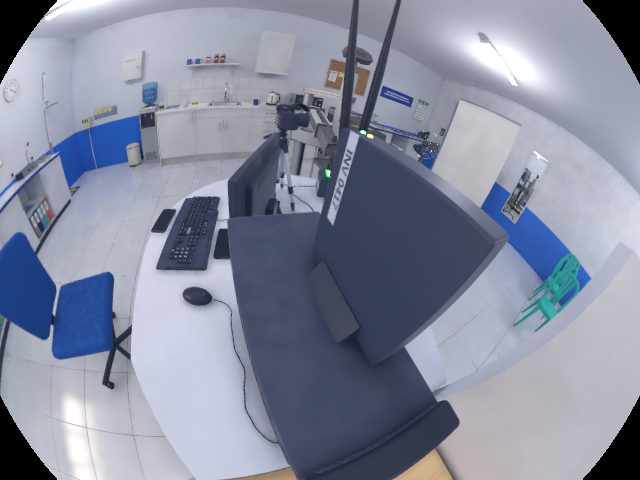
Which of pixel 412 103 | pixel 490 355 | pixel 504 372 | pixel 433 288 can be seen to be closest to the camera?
pixel 433 288

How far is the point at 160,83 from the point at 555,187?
7001mm

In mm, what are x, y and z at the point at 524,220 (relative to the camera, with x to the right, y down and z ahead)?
(4001, -382, 2824)

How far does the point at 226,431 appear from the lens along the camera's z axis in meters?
0.312

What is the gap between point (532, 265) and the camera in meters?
2.701

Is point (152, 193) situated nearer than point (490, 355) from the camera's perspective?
No

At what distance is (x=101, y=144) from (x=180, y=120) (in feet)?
6.274

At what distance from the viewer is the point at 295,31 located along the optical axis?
7.715 feet

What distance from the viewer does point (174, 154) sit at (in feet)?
8.490

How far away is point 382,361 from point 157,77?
4.206 meters

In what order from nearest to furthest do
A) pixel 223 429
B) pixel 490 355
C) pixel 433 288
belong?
1. pixel 433 288
2. pixel 223 429
3. pixel 490 355

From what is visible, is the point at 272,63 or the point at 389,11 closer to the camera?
the point at 389,11

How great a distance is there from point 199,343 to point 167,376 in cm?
13.4

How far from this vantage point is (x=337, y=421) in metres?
0.152

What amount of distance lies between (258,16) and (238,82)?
1.252m

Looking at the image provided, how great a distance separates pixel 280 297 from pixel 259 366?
0.295 ft

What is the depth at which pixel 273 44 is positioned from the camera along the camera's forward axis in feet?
7.295

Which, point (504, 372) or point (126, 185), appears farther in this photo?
point (126, 185)

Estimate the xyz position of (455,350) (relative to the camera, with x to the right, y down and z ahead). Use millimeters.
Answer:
(1111, 906, 1349)

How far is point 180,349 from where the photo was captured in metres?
0.430

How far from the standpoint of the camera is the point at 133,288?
3.858ft

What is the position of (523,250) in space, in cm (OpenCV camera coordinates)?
(404.2, 20.9, 289.1)

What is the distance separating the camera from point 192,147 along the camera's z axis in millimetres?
2660
